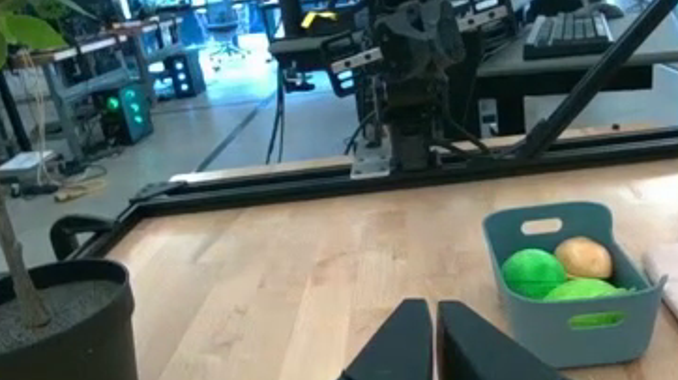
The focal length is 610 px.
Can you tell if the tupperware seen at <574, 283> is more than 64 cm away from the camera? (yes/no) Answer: No.
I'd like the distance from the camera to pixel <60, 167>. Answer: 405.1 cm.
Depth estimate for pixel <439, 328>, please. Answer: 9.4 cm.
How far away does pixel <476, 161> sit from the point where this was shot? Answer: 74.1 cm.
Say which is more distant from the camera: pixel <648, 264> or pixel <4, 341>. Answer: Pixel <648, 264>.
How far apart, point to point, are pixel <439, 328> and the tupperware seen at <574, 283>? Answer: 33.5 cm.
